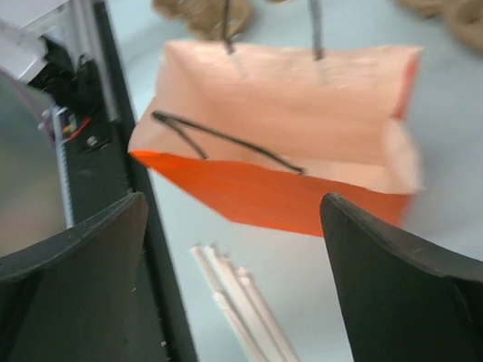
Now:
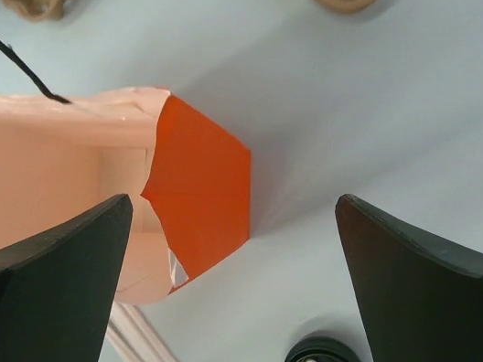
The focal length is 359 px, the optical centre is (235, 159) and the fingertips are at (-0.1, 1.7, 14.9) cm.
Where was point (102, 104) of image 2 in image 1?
[347, 63]
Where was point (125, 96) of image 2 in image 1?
[373, 54]
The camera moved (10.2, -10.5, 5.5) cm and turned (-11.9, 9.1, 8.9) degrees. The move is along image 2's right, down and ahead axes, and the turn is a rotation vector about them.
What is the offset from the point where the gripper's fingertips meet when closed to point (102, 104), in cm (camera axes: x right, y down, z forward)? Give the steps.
Same point in image 1: (347, 63)
Lens distortion: small
With the camera's turn undone = (347, 63) rotated by (11.9, -9.1, -8.9) degrees = (271, -31)
Shift in x = 271 - 102 = 169 px
Pixels from centre = 271 - 235 = 36 px
Depth = (focal length * move right - pixels from centre * move ahead) / shift = (359 * 10.2 - 36 * 5.5) / 169 = (3661.8 - 198) / 169 = 3463.8 / 169 = 20.5 cm
Right of the camera = (x - centre x) * depth / focal length = (102 - 235) * 20.5 / 359 = -7.6 cm
Down from the camera = (y - centre y) * depth / focal length = (104 - 159) * 20.5 / 359 = -3.1 cm
Offset = (right, down, depth) - fingertips = (-7.6, -3.1, 20.5) - (-0.1, 1.7, 14.9) = (-7.5, -4.8, 5.6) cm
Is that point where the fingertips would close? no
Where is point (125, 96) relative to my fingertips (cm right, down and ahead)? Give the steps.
Same point in image 1: (373, 54)
Lens distortion: small
With the camera's turn undone = (373, 54) rotated by (11.9, -9.1, -8.9) degrees = (296, -44)
Shift in x = 296 - 125 = 171 px
Pixels from centre = 296 - 235 = 61 px
Depth = (focal length * move right - pixels from centre * move ahead) / shift = (359 * 10.2 - 61 * 5.5) / 171 = (3661.8 - 335.5) / 171 = 3326.3 / 171 = 19.5 cm
Right of the camera = (x - centre x) * depth / focal length = (125 - 235) * 19.5 / 359 = -6.0 cm
Down from the camera = (y - centre y) * depth / focal length = (96 - 159) * 19.5 / 359 = -3.4 cm
Offset = (right, down, depth) - fingertips = (-6.0, -3.4, 19.5) - (-0.1, 1.7, 14.9) = (-5.9, -5.1, 4.6) cm
Is that point where the fingertips would close? no
